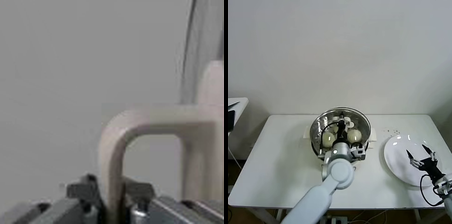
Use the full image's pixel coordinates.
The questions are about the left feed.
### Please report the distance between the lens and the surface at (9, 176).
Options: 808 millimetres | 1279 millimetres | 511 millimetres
511 millimetres

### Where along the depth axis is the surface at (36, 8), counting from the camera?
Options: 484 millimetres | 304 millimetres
484 millimetres

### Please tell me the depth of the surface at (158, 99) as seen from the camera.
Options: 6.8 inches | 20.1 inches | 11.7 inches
20.1 inches

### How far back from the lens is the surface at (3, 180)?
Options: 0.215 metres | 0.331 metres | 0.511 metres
0.511 metres

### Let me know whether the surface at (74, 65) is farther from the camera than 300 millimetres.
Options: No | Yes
Yes

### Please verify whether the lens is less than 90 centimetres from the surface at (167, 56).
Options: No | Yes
Yes

